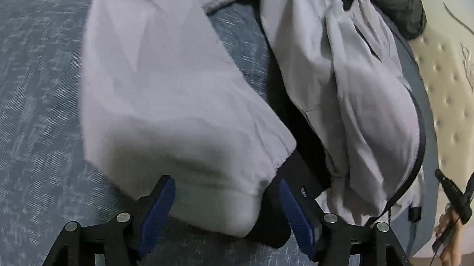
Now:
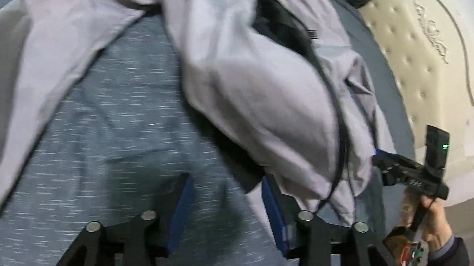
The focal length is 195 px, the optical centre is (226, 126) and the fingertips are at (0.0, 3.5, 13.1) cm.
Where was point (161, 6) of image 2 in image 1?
out of view
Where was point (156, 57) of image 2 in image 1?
[248, 45]
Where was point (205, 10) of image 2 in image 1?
[309, 13]
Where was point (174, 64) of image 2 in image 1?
[265, 57]
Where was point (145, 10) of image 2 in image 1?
out of view
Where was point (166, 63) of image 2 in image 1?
[257, 54]
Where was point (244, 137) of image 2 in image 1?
[334, 142]
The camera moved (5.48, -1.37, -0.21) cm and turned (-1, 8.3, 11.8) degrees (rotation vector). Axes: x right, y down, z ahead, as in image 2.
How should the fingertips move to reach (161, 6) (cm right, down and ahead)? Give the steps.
In image 1: out of view, so can't triangulate
Estimated depth ≈ 21.3 cm
Right of the camera ≈ -8.7 cm
Down from the camera ≈ -16.0 cm
Offset = (right, down, depth) − fingertips = (-8.7, -16.0, 21.3) − (0.0, 3.5, 13.1) = (-8.7, -19.5, 8.2) cm
Would closing now pinch that exact spot? no
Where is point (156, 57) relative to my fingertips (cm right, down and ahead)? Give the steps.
In image 1: (248, 45)
Lens distortion: too large to triangulate
Estimated depth ≈ 19.6 cm
Right of the camera ≈ -7.7 cm
Down from the camera ≈ -7.6 cm
Offset = (right, down, depth) − fingertips = (-7.7, -7.6, 19.6) − (0.0, 3.5, 13.1) = (-7.7, -11.1, 6.5) cm
Would closing now pinch that exact spot? no
